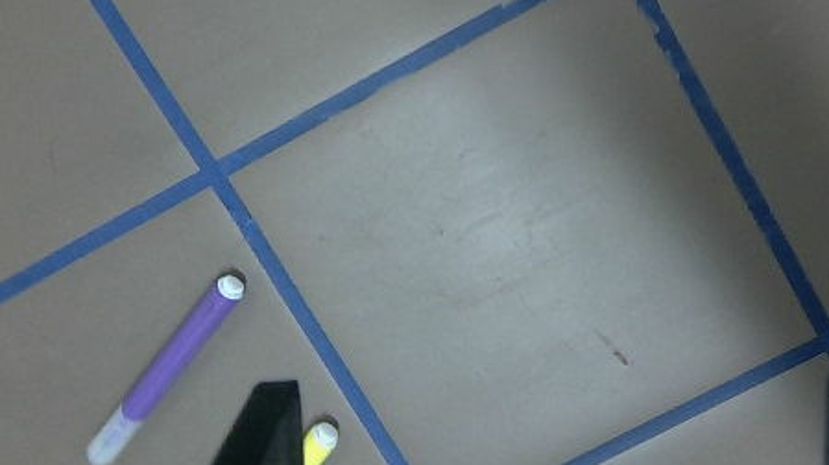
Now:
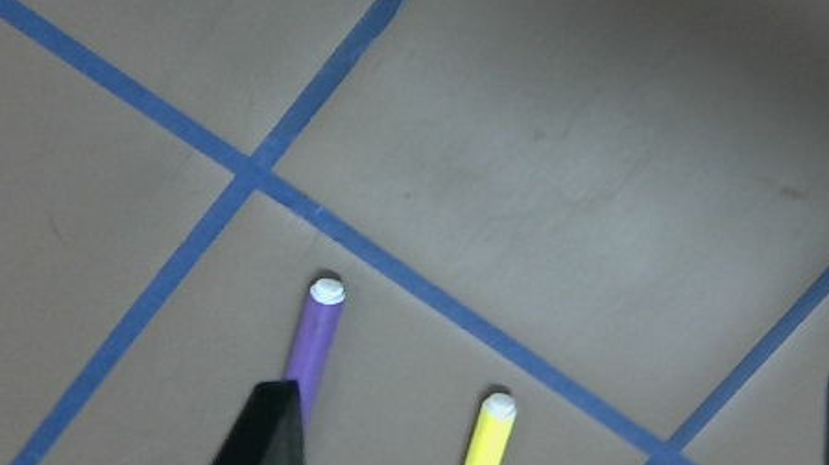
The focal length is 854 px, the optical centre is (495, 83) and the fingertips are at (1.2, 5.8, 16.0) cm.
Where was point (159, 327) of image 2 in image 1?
[94, 261]
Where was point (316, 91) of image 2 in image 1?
[285, 132]
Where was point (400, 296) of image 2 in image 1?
[284, 313]
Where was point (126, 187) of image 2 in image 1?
[117, 145]
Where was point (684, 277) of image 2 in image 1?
[507, 392]
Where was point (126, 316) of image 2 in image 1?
[73, 243]
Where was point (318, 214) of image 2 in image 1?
[248, 225]
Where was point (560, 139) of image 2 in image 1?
[454, 240]
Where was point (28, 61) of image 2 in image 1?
[88, 28]
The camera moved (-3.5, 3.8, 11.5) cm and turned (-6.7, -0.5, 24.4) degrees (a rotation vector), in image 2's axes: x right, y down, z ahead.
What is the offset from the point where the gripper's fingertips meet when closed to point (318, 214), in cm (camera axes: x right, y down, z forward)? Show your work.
Same point in image 1: (248, 225)
Lens distortion: small
Without the rotation = (248, 225) rotated by (6.7, 0.5, -24.4) degrees = (319, 212)
Shift in y = 212 - 214 = -2 px, too small to triangulate
Depth by eye: about 34.1 cm
Right of the camera = (x - centre x) * depth / focal length = (318 - 495) * 34.1 / 854 = -7.1 cm
Down from the camera = (y - centre y) * depth / focal length = (214 - 83) * 34.1 / 854 = 5.2 cm
From the fingertips = (right, down, depth) - fingertips = (-7.1, 5.2, 34.1) - (1.2, 5.8, 16.0) = (-8.3, -0.6, 18.1) cm
Between the fingers? no
